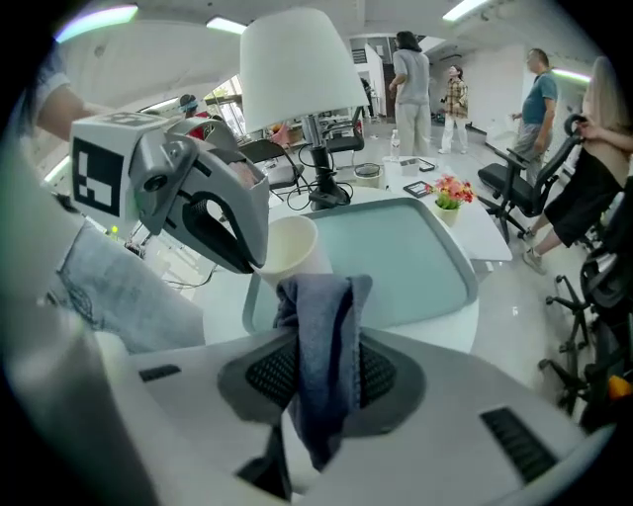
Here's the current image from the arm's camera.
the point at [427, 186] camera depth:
18.3 inches
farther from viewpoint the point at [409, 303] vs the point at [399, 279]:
the point at [399, 279]
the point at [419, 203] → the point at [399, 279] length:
7.4 inches
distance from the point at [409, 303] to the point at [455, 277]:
3.4 inches
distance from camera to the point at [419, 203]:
10.7 inches
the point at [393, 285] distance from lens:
7.4 inches
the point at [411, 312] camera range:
6.2 inches
